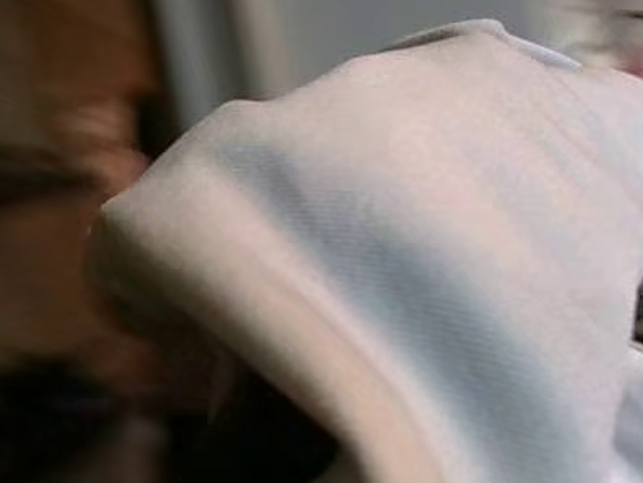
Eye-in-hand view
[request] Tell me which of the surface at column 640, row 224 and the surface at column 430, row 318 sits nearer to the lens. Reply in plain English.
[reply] When the surface at column 640, row 224 and the surface at column 430, row 318 are compared by distance to the camera, the closer is the surface at column 430, row 318.
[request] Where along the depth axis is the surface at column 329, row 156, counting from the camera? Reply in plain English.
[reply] The surface at column 329, row 156 lies at roughly 6.9 cm from the camera.
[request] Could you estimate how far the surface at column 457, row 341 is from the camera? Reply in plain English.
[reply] The depth of the surface at column 457, row 341 is 6.4 cm.
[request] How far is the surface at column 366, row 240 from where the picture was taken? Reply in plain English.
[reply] From where the picture was taken, the surface at column 366, row 240 is about 6.5 cm away.
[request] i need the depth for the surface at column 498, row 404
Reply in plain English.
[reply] The estimated depth of the surface at column 498, row 404 from the camera is 6.2 cm.
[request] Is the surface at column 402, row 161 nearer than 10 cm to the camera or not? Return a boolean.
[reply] True
